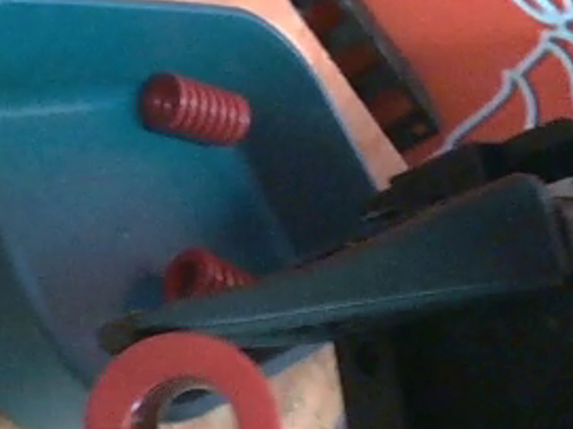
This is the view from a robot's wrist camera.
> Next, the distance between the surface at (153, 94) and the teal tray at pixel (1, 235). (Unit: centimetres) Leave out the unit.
18.9
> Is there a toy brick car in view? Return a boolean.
False
